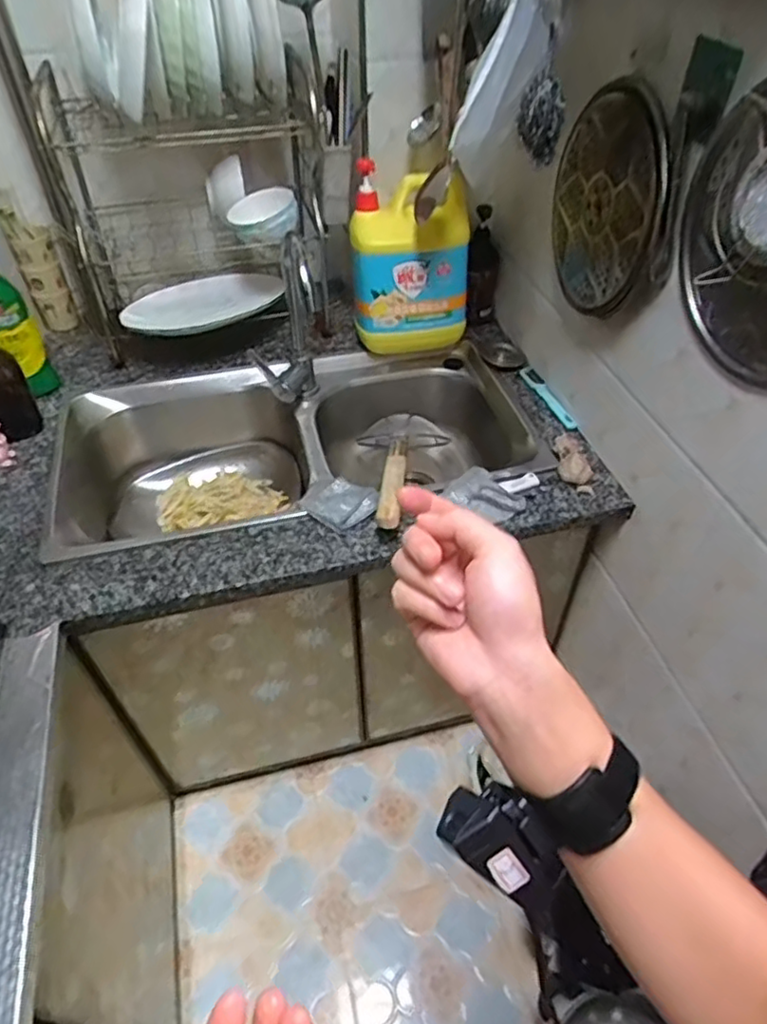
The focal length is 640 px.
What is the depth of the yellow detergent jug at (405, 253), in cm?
111.2
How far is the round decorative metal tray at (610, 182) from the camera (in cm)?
83.9
